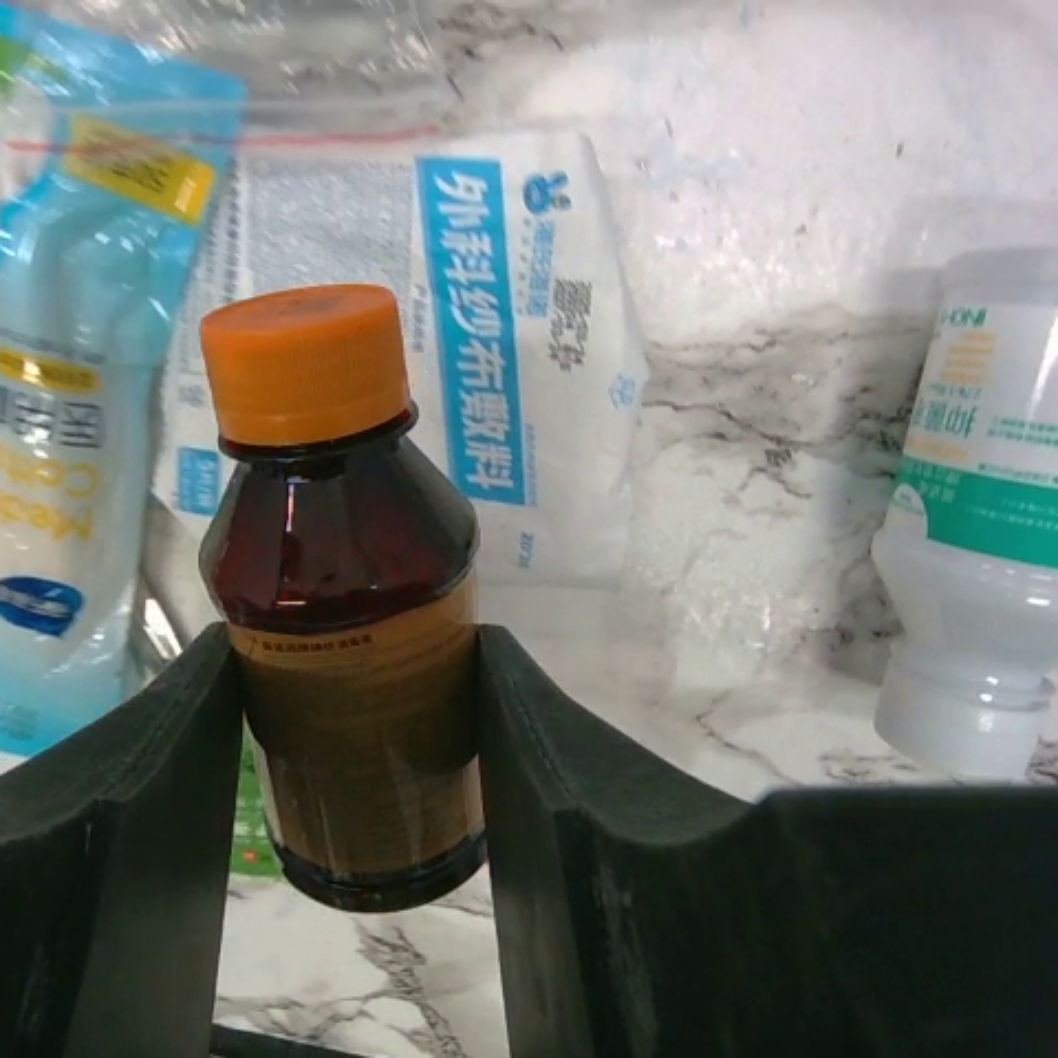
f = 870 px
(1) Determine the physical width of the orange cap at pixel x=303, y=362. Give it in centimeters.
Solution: 2.6 cm wide.
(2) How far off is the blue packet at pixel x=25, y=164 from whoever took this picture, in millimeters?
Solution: Around 182 mm.
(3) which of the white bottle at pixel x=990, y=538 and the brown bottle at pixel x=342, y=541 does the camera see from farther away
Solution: The white bottle, I'd say.
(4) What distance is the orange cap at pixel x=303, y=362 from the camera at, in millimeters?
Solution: It's 112 mm away.
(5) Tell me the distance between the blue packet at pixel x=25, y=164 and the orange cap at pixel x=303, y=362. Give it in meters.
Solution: Roughly 0.112 m in a straight line.
